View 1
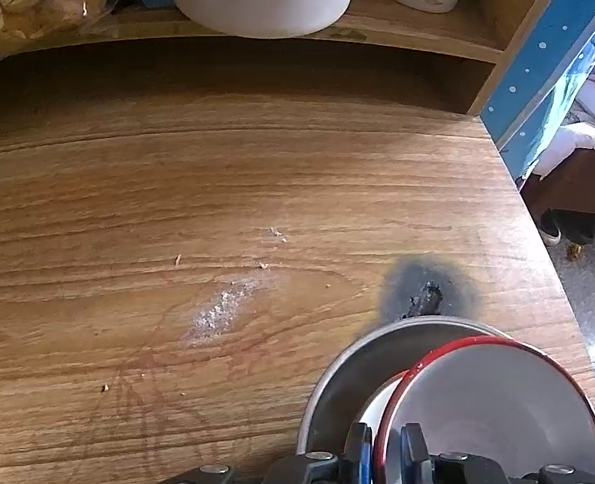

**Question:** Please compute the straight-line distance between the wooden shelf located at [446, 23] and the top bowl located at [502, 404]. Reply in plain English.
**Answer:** In the real scene, the wooden shelf located at [446, 23] and the top bowl located at [502, 404] are separated by 11in, point to point.

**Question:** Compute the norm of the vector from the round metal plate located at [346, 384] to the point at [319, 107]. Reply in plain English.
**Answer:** Measured in 3D, the distance from the round metal plate located at [346, 384] to the point at [319, 107] is 9in.

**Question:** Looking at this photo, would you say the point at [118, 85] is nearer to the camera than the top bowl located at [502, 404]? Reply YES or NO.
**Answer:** NO

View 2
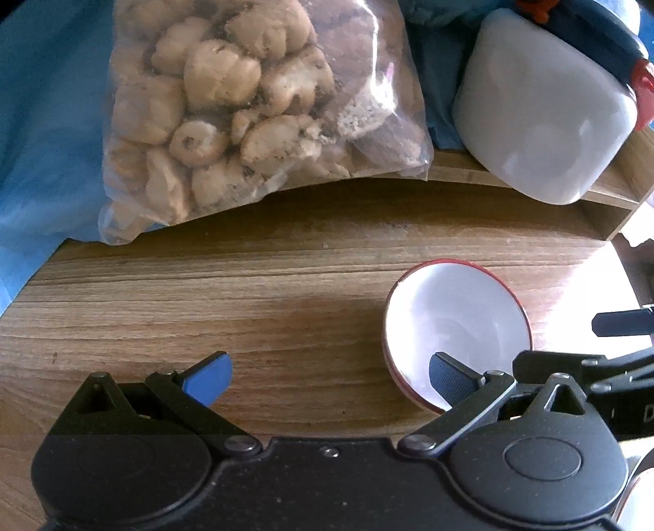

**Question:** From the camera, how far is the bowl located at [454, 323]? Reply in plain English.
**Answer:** The bowl located at [454, 323] sits 7in from the camera.

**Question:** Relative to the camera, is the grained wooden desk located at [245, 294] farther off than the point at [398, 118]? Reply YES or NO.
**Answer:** YES

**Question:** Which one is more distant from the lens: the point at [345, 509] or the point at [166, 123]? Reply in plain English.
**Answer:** Of the point at [345, 509] and the point at [166, 123], the camera is farther from the point at [166, 123].

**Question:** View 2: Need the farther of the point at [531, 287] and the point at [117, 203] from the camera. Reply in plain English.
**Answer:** Between the point at [531, 287] and the point at [117, 203], the object deeper in the scene is the point at [531, 287].

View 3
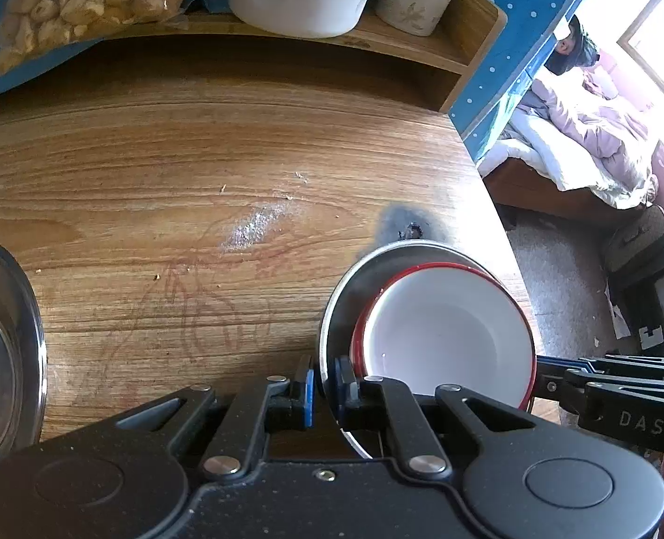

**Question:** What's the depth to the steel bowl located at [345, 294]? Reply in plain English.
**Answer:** Seen from the camera, the steel bowl located at [345, 294] lies at a depth of 6in.

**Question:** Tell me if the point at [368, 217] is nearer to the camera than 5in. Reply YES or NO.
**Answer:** NO

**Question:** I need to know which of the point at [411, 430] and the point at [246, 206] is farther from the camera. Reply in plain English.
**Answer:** Of the point at [411, 430] and the point at [246, 206], the more distant from the viewpoint is the point at [246, 206].

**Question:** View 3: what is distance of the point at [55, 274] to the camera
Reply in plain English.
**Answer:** From where the picture was taken, the point at [55, 274] is about 7in away.

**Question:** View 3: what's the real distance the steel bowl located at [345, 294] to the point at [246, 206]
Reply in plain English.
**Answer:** The point at [246, 206] lies at a distance from the steel bowl located at [345, 294] of about 4in.

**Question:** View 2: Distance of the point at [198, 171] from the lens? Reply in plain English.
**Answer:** The point at [198, 171] has a depth from the camera of 4in.

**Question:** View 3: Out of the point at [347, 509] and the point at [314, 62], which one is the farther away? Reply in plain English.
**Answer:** Of the pair the point at [347, 509] and the point at [314, 62], the one farther out is the point at [314, 62].

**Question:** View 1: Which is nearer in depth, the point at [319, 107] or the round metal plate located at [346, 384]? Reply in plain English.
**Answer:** In the depth comparison of the point at [319, 107] and the round metal plate located at [346, 384], the closer one is the round metal plate located at [346, 384].

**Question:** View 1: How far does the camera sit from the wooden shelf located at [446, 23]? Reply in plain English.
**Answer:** The wooden shelf located at [446, 23] lies at roughly 13in from the camera.

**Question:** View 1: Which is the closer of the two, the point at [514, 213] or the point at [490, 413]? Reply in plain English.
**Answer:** Of the point at [514, 213] and the point at [490, 413], the camera is closer to the point at [490, 413].

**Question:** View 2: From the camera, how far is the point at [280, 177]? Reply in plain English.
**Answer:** The distance from the camera to the point at [280, 177] is 4in.

